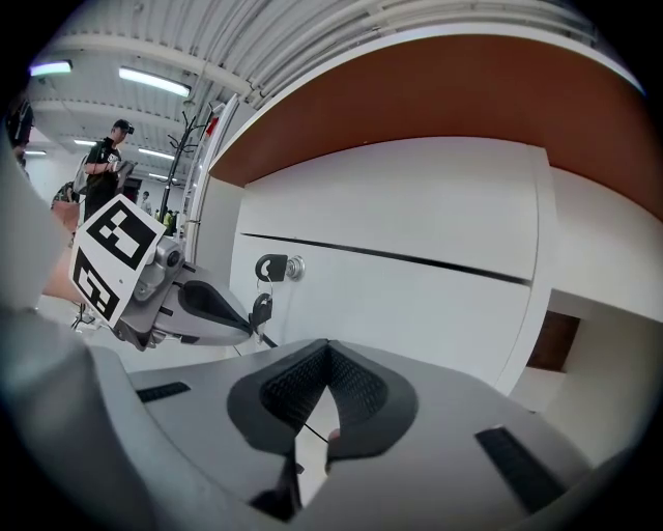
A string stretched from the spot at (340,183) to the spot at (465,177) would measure nine centimetres.
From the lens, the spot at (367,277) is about twelve centimetres away.
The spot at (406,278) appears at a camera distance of nine centimetres.
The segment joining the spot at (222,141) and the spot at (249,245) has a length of ninety-nine centimetres.
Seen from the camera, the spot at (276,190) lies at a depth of eighteen centimetres.
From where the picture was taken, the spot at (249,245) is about twenty-one centimetres away.
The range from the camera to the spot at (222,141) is sixty-nine centimetres.
